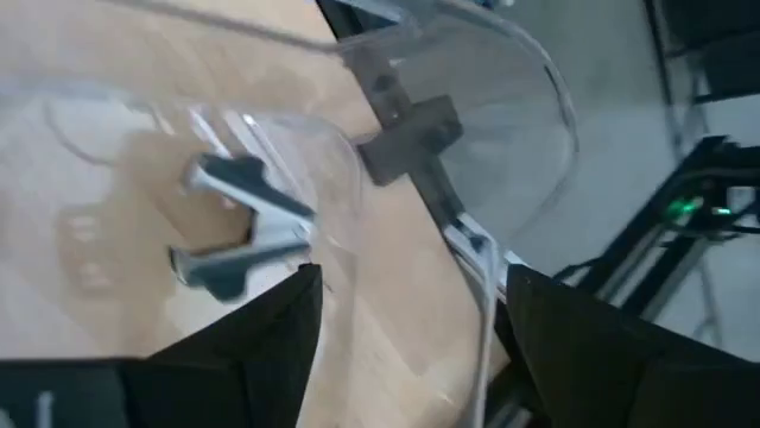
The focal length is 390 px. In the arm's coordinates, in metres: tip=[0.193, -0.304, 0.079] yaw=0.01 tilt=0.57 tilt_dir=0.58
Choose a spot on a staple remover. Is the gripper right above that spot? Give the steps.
Staple remover: pixel (276, 224)
Going straight down, the gripper lands at: (318, 248)
Gap right in the picture ≈ -0.023 m
Gap up in the picture ≈ 0.013 m
Picture right, in the arm's axes = (cos(yaw), sin(yaw)) = (cos(0.01), sin(0.01)) = (1.000, 0.010)
Picture up, in the arm's axes = (-sin(yaw), cos(yaw)) = (-0.010, 1.000)
Move = gap right × picture right + gap up × picture up = -0.023 × (1.000, 0.010) + 0.013 × (-0.010, 1.000) = (-0.023, 0.013) m
Target = tip + move = (0.193, -0.304) + (-0.023, 0.013) = (0.170, -0.291) m
Distance to move = √((-0.023)² + 0.013²) = 0.026 m
Lined up (within 0.02 m)? 0.026 ≥ 0.02, so no
